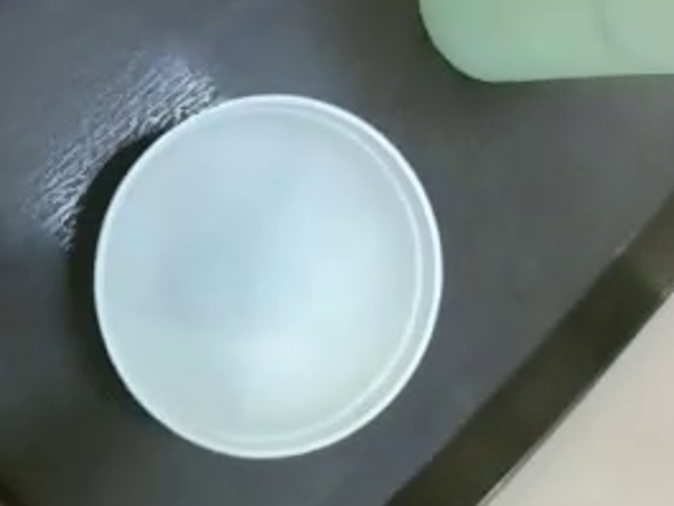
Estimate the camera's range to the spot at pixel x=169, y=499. 13.1in.
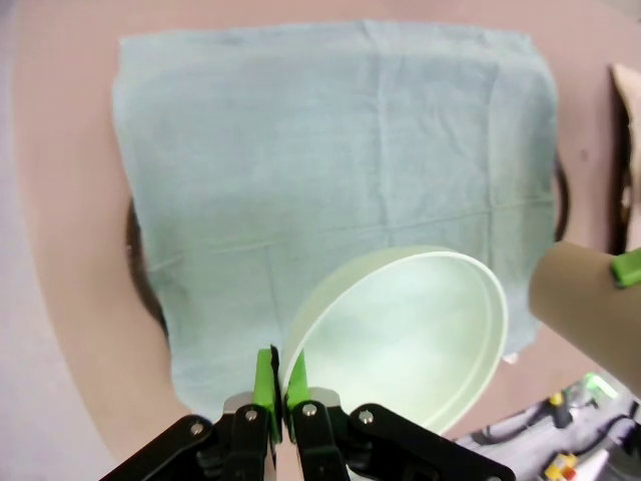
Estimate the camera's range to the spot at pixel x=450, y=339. 6.4in.
